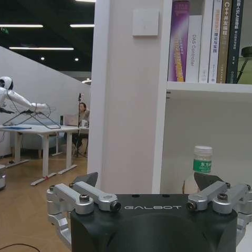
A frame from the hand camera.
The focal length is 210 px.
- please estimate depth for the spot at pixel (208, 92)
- Close to 447mm.
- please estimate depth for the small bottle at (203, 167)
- Close to 457mm.
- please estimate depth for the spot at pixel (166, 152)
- Close to 690mm.
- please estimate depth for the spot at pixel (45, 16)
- Close to 5670mm.
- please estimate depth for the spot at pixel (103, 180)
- Close to 750mm.
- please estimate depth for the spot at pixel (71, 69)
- Close to 6645mm.
